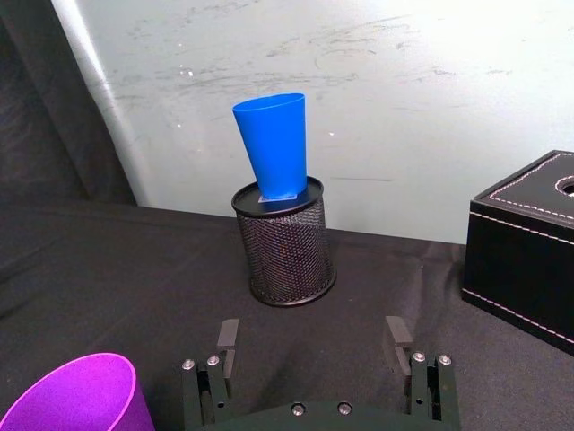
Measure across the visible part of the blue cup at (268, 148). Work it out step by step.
Physical span ≈ 5.1 cm
Endpoints: (246, 150), (305, 145)
Span in pixels = √((305 − 246)² + (150 − 145)²) = 59 px
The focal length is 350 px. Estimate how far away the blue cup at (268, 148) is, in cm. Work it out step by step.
Distance from the camera = focal length × physical span / span in pixels = 350 × 5.1 / 59 = 30.3 cm
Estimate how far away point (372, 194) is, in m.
0.682
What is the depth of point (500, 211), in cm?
23.9
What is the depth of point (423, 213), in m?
0.646
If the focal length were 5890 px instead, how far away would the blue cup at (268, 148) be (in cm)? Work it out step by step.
Distance from the camera = focal length × physical span / span in pixels = 5890 × 5.1 / 59 = 509.1 cm
